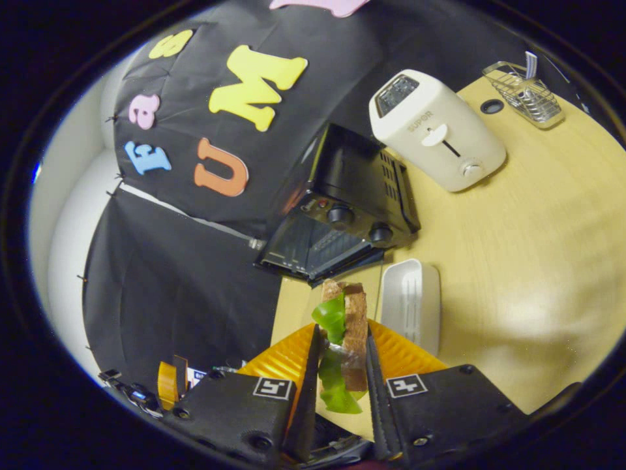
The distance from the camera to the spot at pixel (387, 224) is 28cm.
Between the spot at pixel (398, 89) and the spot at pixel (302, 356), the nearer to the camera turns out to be the spot at pixel (302, 356).
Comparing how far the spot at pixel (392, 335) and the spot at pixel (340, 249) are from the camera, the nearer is the spot at pixel (392, 335).
